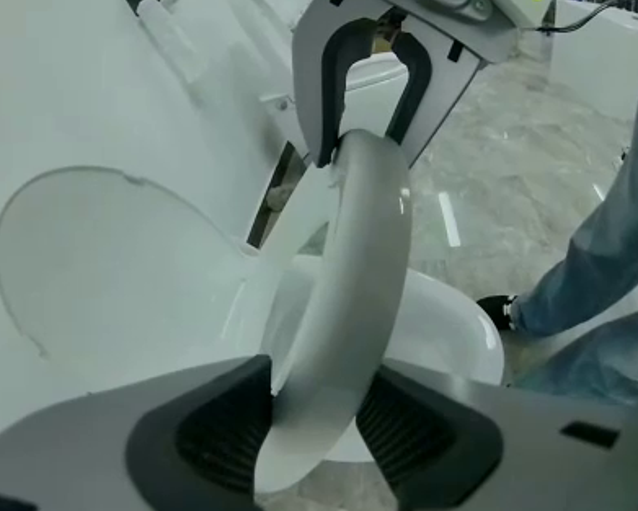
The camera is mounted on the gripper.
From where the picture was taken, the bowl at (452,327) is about 0.381 m away.
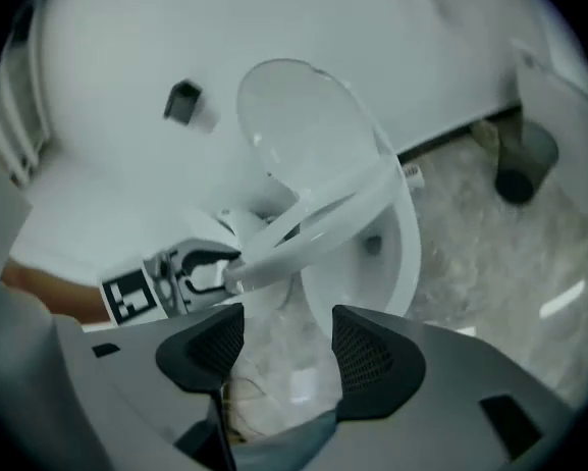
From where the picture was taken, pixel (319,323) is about 0.357 m away.
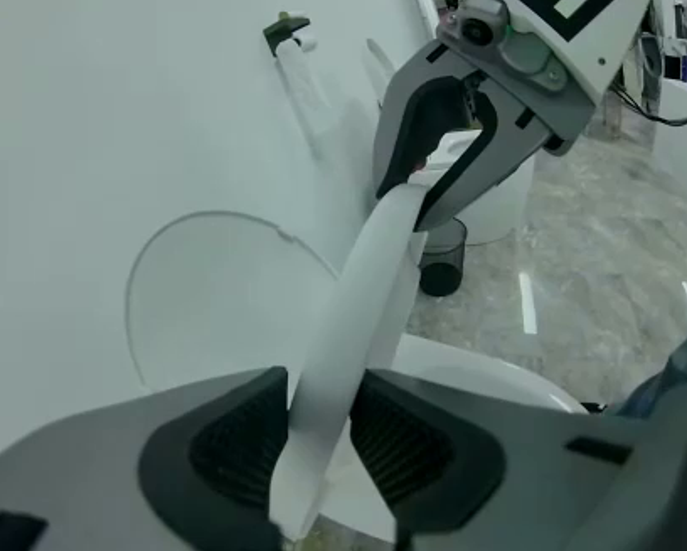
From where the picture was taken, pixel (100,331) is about 0.348 m away.
